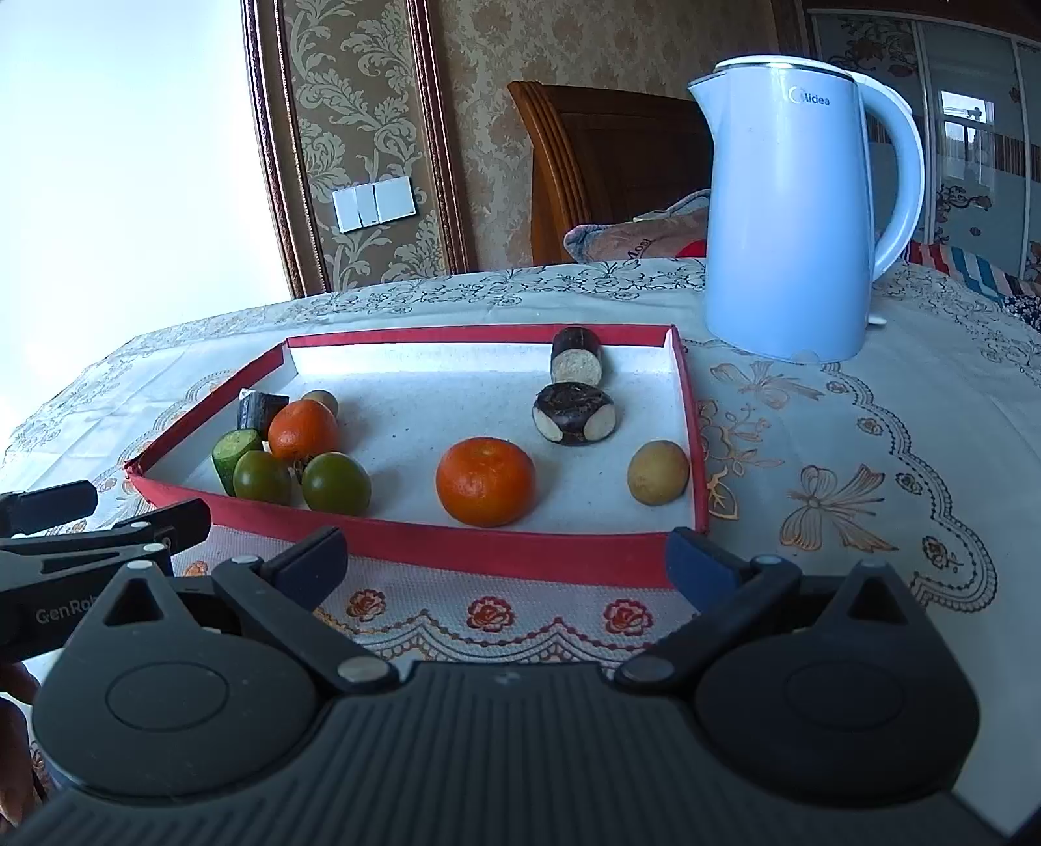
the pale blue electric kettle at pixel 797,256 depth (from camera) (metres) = 0.292
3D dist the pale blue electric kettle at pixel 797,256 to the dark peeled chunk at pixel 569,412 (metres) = 0.215
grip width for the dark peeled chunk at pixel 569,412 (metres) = 0.045
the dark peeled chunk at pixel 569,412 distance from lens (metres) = 0.248
